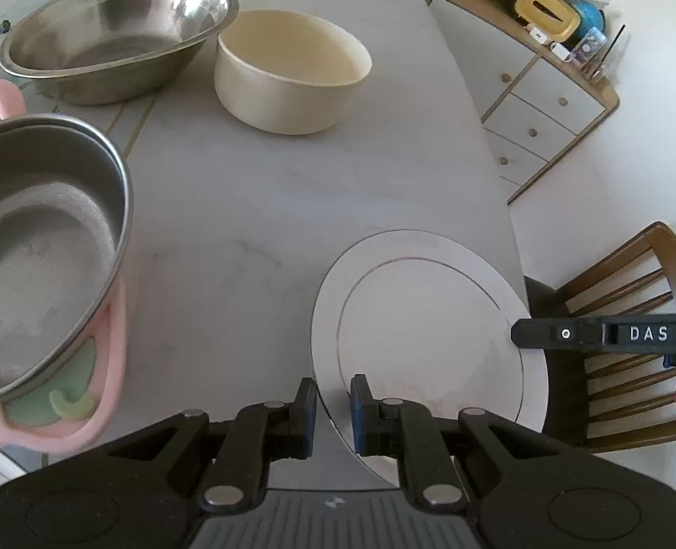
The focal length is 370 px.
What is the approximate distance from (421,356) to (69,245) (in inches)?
7.13

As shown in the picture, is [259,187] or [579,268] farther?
[579,268]

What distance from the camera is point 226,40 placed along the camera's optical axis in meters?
0.218

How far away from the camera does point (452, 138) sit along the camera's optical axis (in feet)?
1.090

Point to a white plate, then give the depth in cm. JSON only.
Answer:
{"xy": [426, 333], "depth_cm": 19.0}

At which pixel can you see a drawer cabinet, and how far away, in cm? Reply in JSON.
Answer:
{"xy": [541, 109], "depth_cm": 81.3}

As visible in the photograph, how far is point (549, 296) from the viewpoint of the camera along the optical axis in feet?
2.563

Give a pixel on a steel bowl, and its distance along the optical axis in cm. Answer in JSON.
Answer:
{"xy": [113, 34], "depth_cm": 24.3}

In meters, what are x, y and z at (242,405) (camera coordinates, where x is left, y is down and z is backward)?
(0.045, 0.062, -0.165)

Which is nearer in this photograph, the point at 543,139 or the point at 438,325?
the point at 438,325

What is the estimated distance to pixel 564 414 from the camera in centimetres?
64.0

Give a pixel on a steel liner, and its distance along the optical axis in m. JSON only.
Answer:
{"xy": [24, 273], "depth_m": 0.134}

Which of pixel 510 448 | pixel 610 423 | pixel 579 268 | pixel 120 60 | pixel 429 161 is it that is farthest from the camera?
pixel 579 268

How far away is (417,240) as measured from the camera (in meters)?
0.209

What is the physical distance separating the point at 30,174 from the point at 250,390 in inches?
6.11

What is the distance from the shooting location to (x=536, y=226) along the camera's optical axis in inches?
41.30

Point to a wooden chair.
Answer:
[636,308]

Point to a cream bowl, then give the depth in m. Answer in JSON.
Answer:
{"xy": [292, 68], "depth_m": 0.276}

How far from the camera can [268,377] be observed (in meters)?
0.176

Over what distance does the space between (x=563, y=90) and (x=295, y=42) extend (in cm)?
83.3

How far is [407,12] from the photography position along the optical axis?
491mm

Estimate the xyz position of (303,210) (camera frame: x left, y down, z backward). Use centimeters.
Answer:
(2.1, -4.0, -23.0)

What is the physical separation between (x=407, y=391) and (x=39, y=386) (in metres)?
0.156
